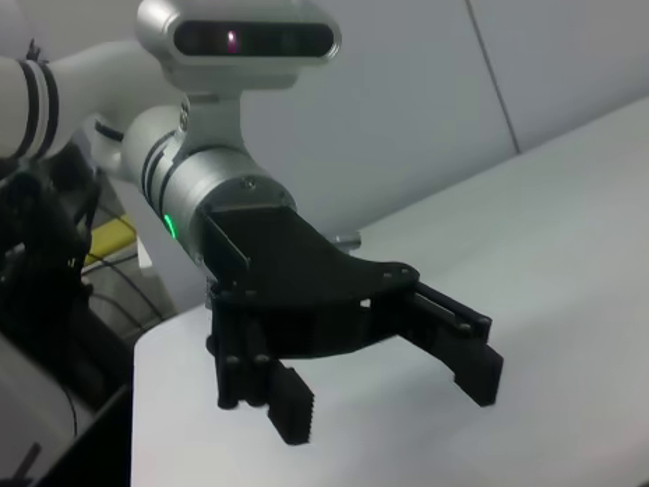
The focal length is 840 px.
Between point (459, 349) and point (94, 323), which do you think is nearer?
point (459, 349)

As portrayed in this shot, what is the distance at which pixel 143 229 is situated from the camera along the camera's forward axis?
843 millimetres

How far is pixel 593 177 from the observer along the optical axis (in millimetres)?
738

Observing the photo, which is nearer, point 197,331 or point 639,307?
point 639,307

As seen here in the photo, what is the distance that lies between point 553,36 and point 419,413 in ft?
1.666

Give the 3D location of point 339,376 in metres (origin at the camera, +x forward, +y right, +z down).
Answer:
(0.595, 0.011, 0.093)

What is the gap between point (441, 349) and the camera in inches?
14.37

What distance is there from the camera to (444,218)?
79.7 centimetres

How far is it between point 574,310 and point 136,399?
14.11 inches

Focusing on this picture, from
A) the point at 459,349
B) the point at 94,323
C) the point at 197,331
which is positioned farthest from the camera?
the point at 94,323

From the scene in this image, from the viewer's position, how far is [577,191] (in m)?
0.727

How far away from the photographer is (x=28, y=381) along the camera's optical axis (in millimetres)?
1936

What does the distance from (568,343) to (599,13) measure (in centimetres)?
48.1

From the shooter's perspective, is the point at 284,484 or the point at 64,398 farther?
the point at 64,398

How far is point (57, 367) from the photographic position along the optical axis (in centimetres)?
194.7

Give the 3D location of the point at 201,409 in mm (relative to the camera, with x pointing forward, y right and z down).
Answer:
(636, -91, 124)

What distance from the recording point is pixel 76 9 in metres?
0.772

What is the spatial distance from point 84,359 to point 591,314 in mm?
1609

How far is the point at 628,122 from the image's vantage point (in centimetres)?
83.4

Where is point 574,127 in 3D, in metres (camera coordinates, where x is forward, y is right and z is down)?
(0.896, 0.265, -0.123)

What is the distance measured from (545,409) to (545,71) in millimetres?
506

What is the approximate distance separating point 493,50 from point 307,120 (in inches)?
8.01

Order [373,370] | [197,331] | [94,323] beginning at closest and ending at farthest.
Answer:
[373,370], [197,331], [94,323]
